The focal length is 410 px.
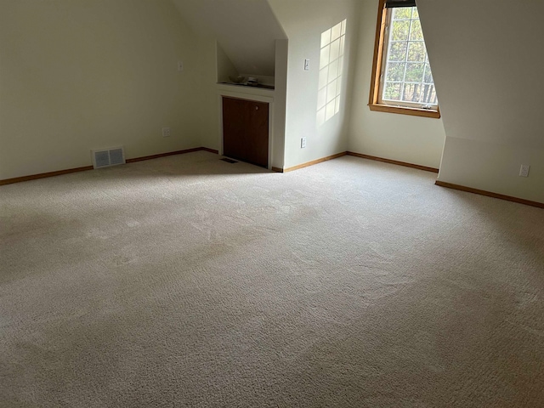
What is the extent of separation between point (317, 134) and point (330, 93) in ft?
1.67

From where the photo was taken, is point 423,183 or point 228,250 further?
point 423,183

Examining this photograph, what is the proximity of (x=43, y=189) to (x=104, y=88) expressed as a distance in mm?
1305

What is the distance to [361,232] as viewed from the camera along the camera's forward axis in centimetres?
316

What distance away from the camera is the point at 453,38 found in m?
3.18

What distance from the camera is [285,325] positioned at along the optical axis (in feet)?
6.78

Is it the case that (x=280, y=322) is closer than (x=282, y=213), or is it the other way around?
(x=280, y=322)

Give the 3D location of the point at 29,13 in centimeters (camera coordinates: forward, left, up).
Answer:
(380, 223, 175)

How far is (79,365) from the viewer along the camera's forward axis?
1.78 metres

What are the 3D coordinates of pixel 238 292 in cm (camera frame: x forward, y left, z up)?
(233, 19, -50)

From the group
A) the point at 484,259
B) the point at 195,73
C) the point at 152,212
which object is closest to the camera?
the point at 484,259

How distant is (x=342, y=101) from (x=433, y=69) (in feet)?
5.37

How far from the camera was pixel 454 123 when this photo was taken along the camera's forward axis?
4.00m

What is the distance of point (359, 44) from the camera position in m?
5.02

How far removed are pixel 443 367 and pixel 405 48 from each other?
155 inches

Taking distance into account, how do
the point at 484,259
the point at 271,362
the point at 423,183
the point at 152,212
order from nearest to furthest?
the point at 271,362, the point at 484,259, the point at 152,212, the point at 423,183

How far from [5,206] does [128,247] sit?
146 centimetres

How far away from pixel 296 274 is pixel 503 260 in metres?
1.44

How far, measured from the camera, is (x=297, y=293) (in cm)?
234

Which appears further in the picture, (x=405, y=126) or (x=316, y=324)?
(x=405, y=126)

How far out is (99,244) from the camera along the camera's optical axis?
2869mm

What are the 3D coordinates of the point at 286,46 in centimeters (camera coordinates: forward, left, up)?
(418, -15, 159)

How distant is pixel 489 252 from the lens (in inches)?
115
